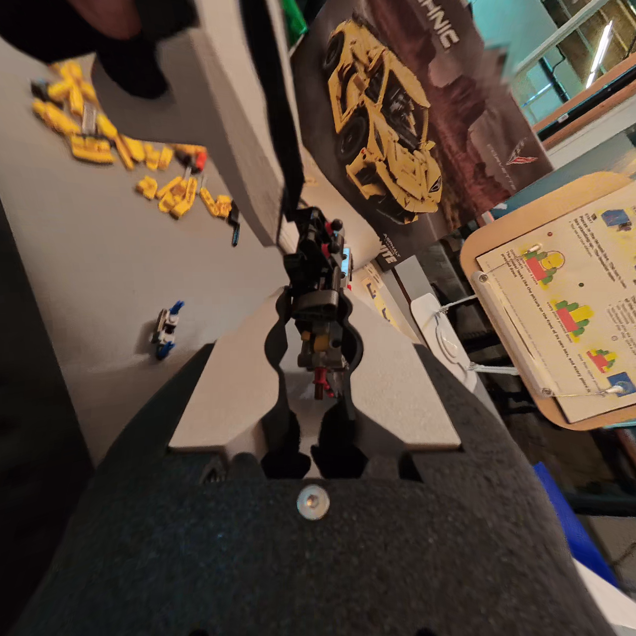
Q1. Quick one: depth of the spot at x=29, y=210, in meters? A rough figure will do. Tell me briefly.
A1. Roughly 0.17 m.

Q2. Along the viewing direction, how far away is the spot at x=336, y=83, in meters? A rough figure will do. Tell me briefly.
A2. Looks like 0.42 m.

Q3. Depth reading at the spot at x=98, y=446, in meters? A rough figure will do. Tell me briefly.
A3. Somewhere near 0.15 m.

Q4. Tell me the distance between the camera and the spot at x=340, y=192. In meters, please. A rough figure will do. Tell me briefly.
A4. Maybe 0.48 m.

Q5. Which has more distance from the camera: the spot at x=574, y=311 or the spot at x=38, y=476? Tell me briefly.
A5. I'd go with the spot at x=574, y=311.

